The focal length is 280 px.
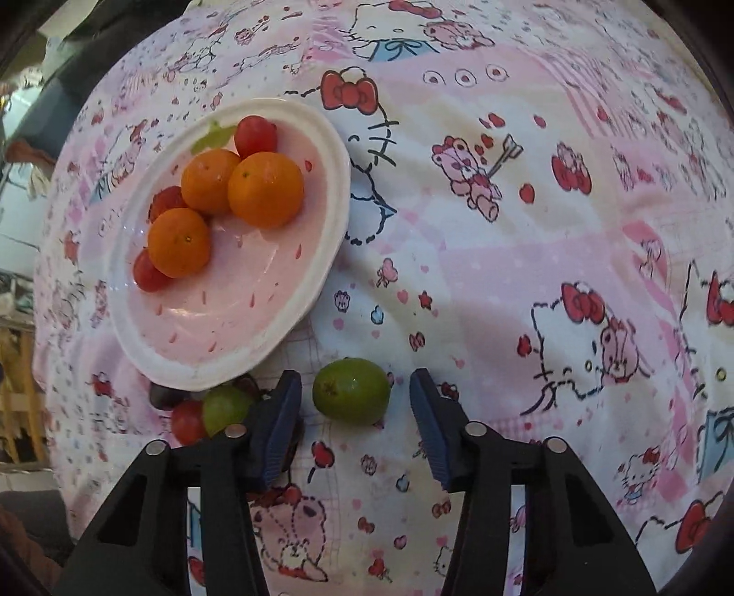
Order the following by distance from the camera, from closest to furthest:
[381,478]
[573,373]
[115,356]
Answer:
1. [573,373]
2. [381,478]
3. [115,356]

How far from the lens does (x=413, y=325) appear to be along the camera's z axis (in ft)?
0.387

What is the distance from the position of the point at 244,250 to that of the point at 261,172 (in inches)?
2.06

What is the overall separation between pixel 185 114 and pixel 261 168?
17.0 cm

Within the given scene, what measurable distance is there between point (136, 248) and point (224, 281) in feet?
0.328

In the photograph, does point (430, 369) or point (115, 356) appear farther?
point (115, 356)

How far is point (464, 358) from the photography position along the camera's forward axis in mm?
108

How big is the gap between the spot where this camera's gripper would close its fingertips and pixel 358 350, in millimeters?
16

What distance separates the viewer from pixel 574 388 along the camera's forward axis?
0.087 m

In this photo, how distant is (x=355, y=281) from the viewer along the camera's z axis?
0.131 meters

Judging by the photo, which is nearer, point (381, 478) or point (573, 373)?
point (573, 373)

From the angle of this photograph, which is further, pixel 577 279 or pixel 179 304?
pixel 179 304

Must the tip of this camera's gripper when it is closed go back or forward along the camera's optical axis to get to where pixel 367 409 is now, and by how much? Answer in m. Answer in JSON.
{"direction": "back", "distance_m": 0.021}

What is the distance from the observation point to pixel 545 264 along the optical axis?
10.7cm

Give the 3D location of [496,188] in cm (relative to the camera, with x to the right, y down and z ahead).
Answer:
(7.0, -5.8, 12.0)

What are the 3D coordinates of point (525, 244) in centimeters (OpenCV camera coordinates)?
(8.1, -2.9, 11.5)

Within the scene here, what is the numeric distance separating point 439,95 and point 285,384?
0.173 m

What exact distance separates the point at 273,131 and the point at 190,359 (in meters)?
0.149

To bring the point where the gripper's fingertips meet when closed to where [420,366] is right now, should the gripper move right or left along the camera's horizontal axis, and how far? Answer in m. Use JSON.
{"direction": "right", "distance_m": 0.027}

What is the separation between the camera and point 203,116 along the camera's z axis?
17.6 cm

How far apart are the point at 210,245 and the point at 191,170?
2.01 inches

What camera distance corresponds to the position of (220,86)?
182 mm

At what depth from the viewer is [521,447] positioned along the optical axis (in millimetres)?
66

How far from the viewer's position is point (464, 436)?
0.072 m

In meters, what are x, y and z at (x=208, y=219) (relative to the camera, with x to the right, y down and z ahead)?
(-0.098, -0.057, 0.165)

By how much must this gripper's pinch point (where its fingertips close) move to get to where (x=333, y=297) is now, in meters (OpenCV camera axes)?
(-0.012, -0.040, 0.006)

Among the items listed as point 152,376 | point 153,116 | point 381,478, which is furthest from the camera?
point 153,116
